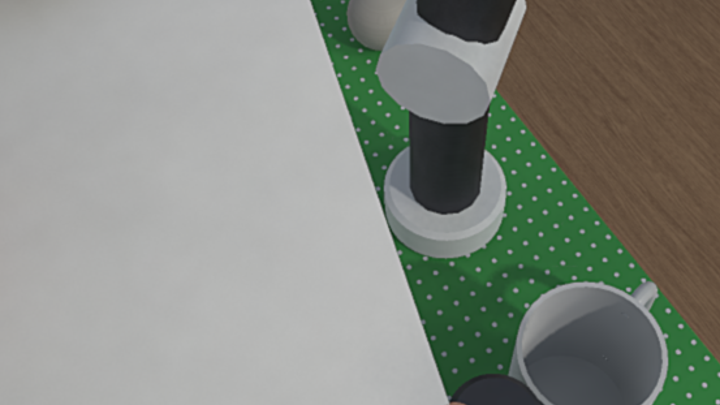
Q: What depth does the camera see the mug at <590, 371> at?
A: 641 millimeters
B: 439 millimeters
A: A
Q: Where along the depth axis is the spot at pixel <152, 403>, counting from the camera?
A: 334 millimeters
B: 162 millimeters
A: A
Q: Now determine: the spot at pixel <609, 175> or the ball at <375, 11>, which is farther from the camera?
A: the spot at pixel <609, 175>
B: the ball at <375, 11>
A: A
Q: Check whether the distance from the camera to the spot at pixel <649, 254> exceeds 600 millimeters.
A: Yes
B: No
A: A
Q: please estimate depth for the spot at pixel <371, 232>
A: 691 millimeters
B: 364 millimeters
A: B
